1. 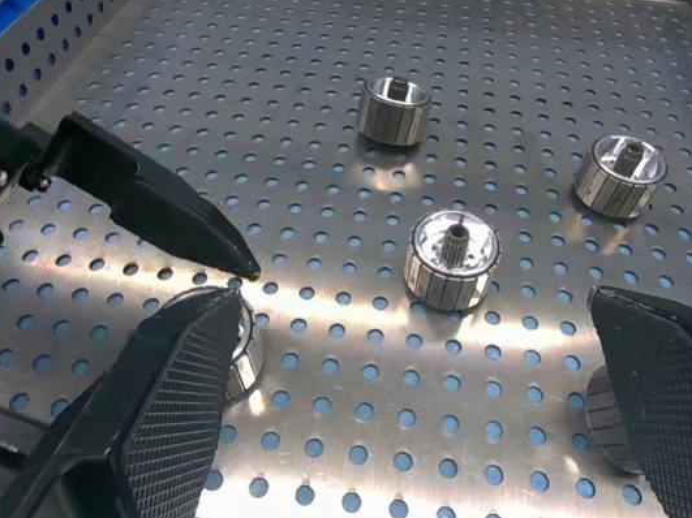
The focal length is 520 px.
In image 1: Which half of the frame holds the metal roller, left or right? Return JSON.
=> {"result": "right"}
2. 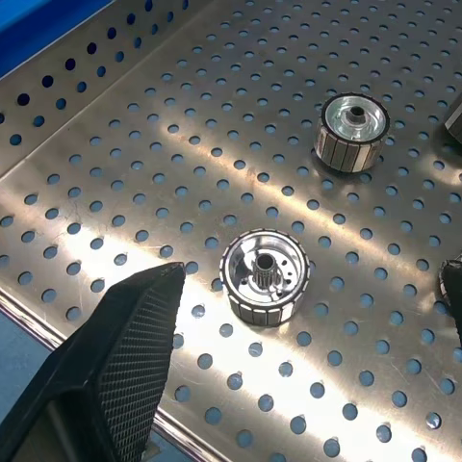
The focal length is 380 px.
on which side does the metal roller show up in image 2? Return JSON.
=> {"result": "right"}
